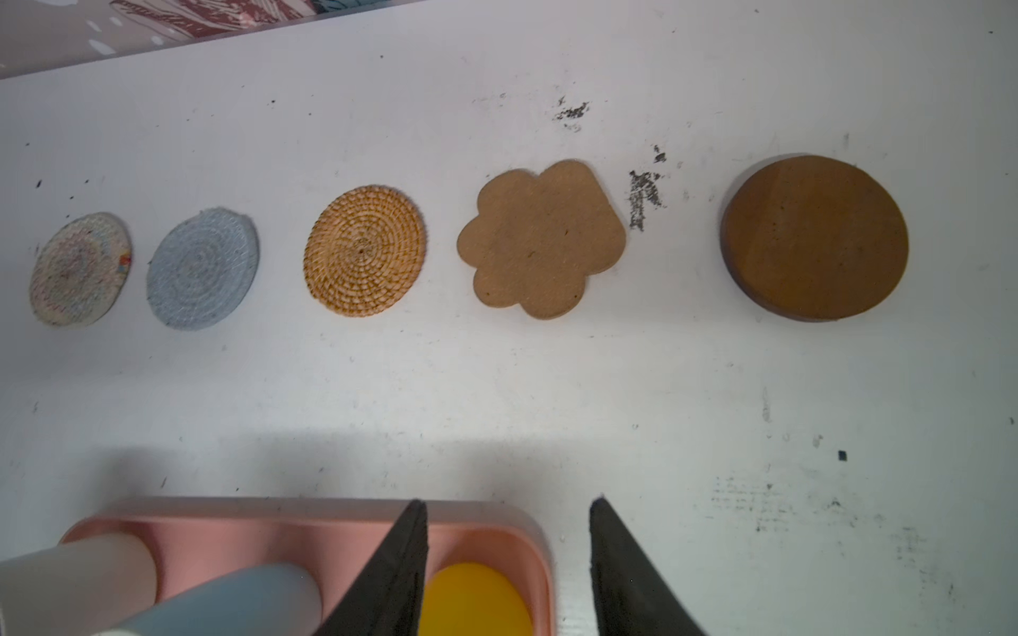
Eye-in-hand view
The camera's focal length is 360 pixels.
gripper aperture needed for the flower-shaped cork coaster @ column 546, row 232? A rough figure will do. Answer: About 12 cm across.
